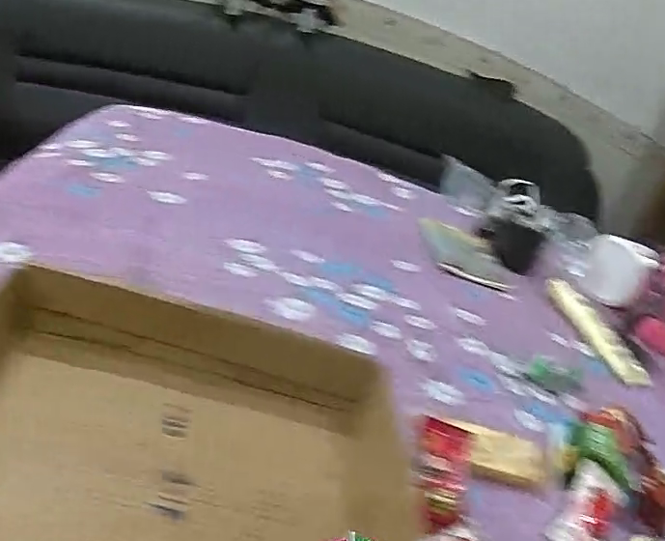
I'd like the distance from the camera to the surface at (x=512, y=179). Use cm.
The surface at (x=512, y=179) sits about 164.0 cm away.
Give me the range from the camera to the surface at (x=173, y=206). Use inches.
Roughly 19.0 in.
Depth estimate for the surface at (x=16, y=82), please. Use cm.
Looks like 134.2 cm.
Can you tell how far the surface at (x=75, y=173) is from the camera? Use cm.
About 47.2 cm from the camera.
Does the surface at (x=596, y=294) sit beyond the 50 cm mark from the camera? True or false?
True
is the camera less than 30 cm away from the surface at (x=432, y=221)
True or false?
False
